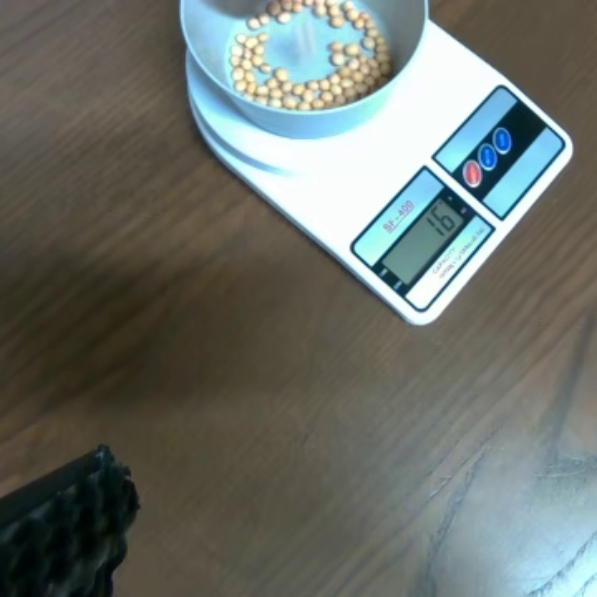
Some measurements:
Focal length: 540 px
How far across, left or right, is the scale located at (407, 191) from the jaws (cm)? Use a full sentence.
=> With respect to the gripper tips, the lateral displacement of the scale located at (407, 191) is 1.8 cm to the right.
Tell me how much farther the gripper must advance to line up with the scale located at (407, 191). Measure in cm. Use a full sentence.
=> Along where the gripper points, the separation between its tips and the scale located at (407, 191) is 23.3 cm.
